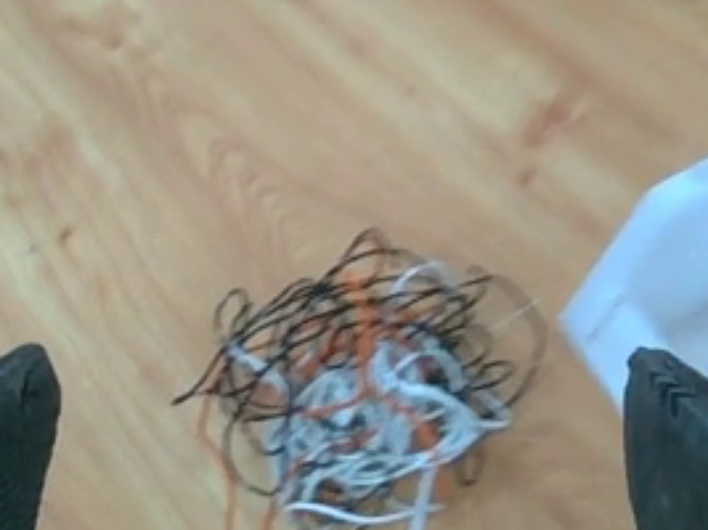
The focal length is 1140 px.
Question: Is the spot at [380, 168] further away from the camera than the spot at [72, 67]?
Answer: No.

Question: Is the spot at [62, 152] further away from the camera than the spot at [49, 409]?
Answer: Yes.

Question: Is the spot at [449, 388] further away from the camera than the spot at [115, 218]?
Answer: No.

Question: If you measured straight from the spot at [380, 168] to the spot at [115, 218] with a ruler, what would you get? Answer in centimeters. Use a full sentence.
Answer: Taking depth into account, the spot at [380, 168] and the spot at [115, 218] are 12.3 centimetres apart.

